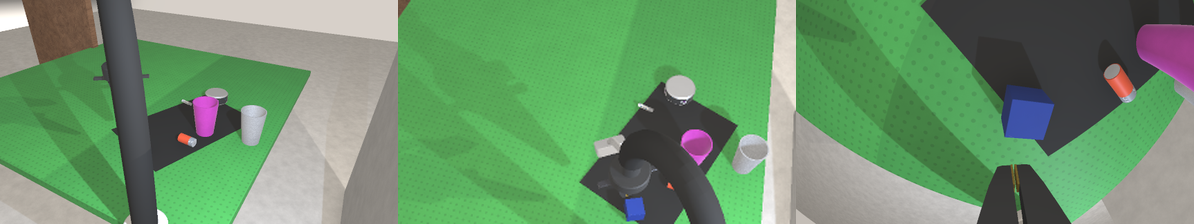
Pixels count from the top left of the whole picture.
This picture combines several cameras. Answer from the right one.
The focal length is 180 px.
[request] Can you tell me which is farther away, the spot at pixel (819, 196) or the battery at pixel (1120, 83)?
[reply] spot at pixel (819, 196)
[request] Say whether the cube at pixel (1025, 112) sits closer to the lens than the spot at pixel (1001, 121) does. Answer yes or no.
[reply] yes
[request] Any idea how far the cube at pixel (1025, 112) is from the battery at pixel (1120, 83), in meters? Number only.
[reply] 0.124
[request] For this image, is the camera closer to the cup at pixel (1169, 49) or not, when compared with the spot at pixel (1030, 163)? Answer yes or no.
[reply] yes
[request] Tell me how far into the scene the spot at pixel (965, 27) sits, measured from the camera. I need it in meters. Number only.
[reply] 0.168
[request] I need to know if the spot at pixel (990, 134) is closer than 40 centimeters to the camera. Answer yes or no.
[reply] yes
